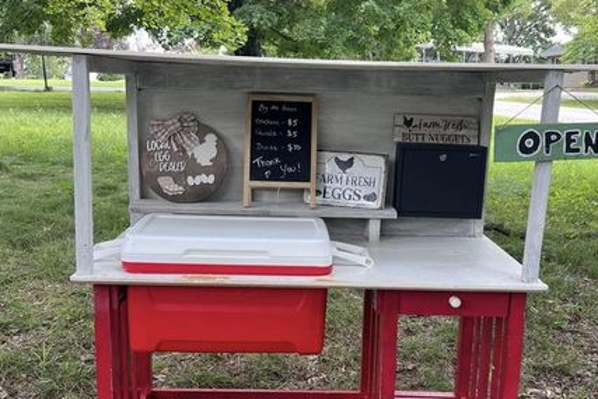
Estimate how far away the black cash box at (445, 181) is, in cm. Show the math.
Edges: (393, 181), (485, 181)
Physical size ≈ 35.0 cm
Apparent size = 485 - 393 = 92 px
Focal length ≈ 680 px
Distance from the camera = focal length × physical size / apparent size = 680 × 35.0 / 92 = 258.7 cm
